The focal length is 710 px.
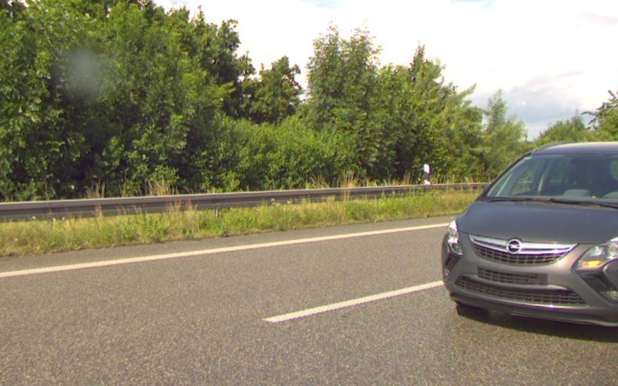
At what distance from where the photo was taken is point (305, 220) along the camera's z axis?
15672mm

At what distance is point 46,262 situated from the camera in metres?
9.32

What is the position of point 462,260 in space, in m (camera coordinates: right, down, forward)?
(1.33, 0.57, 6.80)

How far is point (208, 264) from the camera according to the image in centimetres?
959

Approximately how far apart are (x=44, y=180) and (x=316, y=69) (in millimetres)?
11724

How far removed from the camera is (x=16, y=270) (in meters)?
8.56

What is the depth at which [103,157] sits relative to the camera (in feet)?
52.5

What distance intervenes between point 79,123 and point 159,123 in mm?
3328

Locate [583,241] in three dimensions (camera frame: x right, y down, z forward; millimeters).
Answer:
(2158, 361, 6339)

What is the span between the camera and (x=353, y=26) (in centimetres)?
2382

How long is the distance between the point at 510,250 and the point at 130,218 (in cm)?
761

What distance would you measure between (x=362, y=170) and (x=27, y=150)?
1128cm

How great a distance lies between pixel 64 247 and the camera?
421 inches

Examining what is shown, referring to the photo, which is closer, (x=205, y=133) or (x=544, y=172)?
(x=544, y=172)

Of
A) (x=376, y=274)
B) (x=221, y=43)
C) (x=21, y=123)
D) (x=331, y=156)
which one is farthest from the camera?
(x=221, y=43)

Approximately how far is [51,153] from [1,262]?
17.6 feet

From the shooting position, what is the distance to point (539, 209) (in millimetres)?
6794

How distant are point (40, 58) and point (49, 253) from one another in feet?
16.9

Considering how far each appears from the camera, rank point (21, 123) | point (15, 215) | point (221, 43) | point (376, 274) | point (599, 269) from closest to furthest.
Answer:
point (599, 269) < point (376, 274) < point (15, 215) < point (21, 123) < point (221, 43)

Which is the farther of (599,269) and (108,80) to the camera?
(108,80)

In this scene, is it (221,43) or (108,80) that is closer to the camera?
(108,80)

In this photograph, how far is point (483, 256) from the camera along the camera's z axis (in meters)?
6.61

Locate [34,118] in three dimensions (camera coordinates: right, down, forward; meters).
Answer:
(-5.58, -1.45, 13.73)
